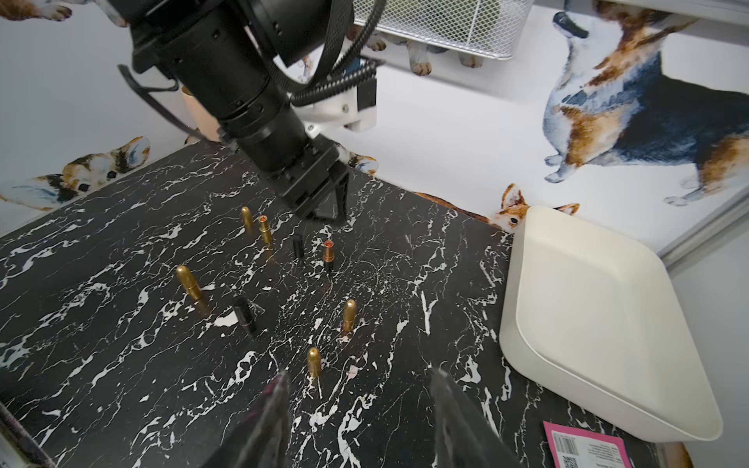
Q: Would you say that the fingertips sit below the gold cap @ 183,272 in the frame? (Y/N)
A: Y.
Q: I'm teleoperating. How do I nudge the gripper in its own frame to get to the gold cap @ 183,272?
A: 27.6 centimetres left, then 13.4 centimetres down, then 26.9 centimetres forward.
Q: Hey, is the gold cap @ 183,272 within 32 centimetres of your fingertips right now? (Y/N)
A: N.
